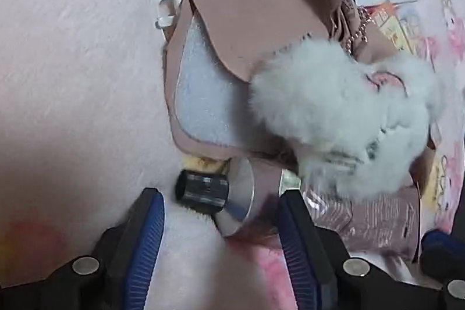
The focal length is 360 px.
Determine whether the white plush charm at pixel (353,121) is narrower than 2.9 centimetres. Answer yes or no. No
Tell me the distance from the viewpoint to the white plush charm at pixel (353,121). Around 0.117 metres.
